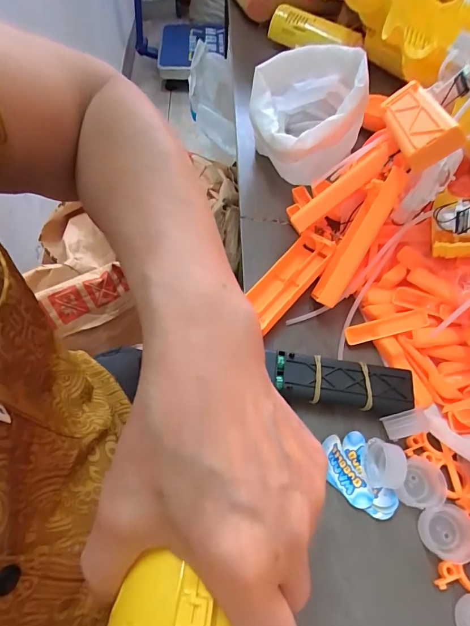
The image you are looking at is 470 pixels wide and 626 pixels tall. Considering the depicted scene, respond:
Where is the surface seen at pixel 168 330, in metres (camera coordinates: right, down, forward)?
(-0.025, 0.007, 0.140)

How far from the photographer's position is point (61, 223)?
740 mm

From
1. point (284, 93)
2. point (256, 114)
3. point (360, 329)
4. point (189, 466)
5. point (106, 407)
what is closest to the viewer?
point (189, 466)

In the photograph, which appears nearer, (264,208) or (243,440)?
(243,440)

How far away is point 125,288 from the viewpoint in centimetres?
58.7

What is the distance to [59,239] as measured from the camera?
2.496ft

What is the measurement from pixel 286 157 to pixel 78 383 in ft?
0.882

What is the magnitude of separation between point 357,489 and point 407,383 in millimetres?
78

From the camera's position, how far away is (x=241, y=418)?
13.0 centimetres

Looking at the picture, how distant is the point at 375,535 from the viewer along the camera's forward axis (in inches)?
9.04

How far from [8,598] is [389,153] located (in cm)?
35.7

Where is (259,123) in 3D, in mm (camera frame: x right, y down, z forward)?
(23, -182, 353)

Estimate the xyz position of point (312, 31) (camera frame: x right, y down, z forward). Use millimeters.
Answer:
(107, -389, 509)

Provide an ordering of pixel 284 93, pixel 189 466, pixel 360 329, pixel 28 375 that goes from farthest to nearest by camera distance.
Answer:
1. pixel 284 93
2. pixel 360 329
3. pixel 28 375
4. pixel 189 466

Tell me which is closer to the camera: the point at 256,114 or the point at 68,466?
the point at 68,466

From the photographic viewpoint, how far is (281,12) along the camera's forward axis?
1.632 feet

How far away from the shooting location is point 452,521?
0.745ft

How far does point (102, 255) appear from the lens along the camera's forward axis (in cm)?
68.5

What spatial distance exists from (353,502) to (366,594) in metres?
0.048

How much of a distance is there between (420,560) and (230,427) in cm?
18.6

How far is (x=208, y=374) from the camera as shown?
0.132 m

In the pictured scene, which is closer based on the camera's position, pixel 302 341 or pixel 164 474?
pixel 164 474

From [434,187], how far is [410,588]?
258mm
